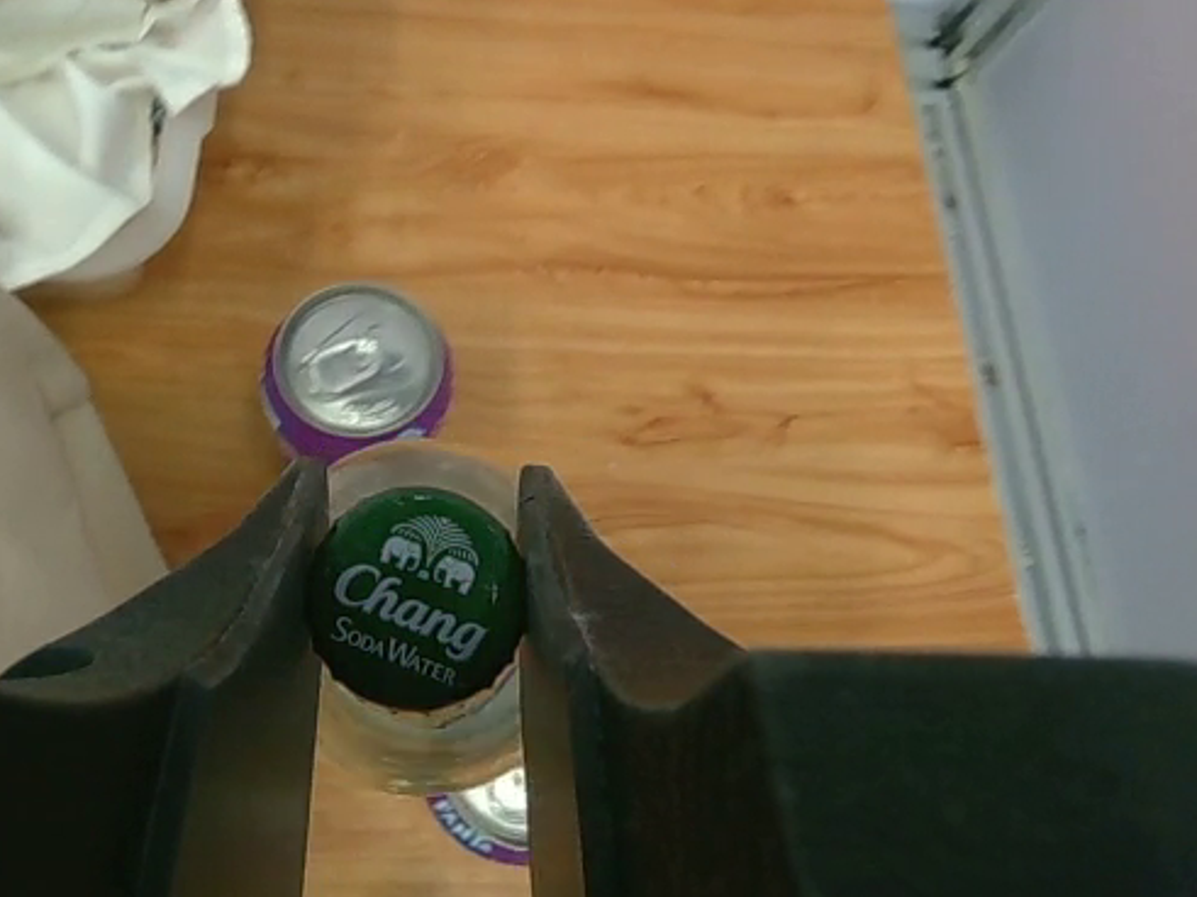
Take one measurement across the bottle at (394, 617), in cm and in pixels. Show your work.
True size ≈ 2.0 cm
Edge pixels: (310, 617), (522, 617)
Size in the image = 522 − 310 = 212 px
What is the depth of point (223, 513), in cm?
39.8
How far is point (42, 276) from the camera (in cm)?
30.8
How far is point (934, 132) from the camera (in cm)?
55.1
